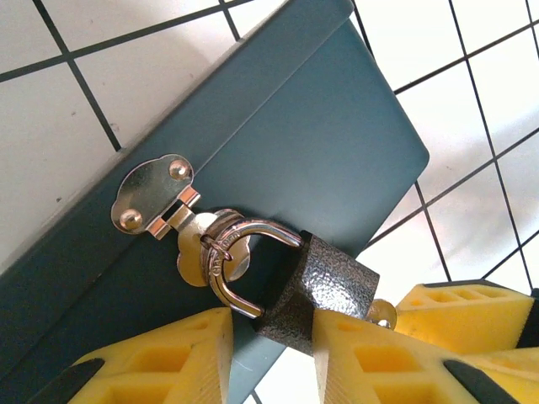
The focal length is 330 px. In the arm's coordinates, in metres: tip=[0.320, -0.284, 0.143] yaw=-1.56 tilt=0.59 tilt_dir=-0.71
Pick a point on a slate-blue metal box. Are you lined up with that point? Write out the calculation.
Slate-blue metal box: at (320, 143)
Spot straight below the gripper: (272, 325)
Gap right in the image ≈ 0.019 m
Gap up in the image ≈ 0.053 m
Image right, in the arm's axes = (cos(yaw), sin(yaw)) = (cos(-1.56), sin(-1.56)) = (0.011, -1.000)
Image up, in the arm's axes = (-sin(yaw), cos(yaw)) = (1.000, 0.011)
Move = gap right · image right + gap up · image up = 0.019 · (0.011, -1.000) + 0.053 · (1.000, 0.011) = (0.053, -0.018) m
New position = tip + move = (0.320, -0.284) + (0.053, -0.018) = (0.373, -0.302) m
Distance to move = √(0.053² + (-0.018)²) = 0.056 m
Lined up (within 0.02 m)? 0.056 ≥ 0.02, so no
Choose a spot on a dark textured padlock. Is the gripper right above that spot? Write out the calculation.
Dark textured padlock: at (324, 290)
Spot straight below the gripper: (272, 325)
Gap right in the image ≈ 0.013 m
Gap up in the image ≈ 0.010 m
Image right, in the arm's axes = (cos(yaw), sin(yaw)) = (cos(-1.56), sin(-1.56)) = (0.011, -1.000)
Image up, in the arm's axes = (-sin(yaw), cos(yaw)) = (1.000, 0.011)
Move = gap right · image right + gap up · image up = 0.013 · (0.011, -1.000) + 0.010 · (1.000, 0.011) = (0.010, -0.013) m
New position = tip + move = (0.320, -0.284) + (0.010, -0.013) = (0.330, -0.297) m
Distance to move = √(0.010² + (-0.013)²) = 0.016 m
Lined up (within 0.02 m)? 0.016 < 0.02, so yes
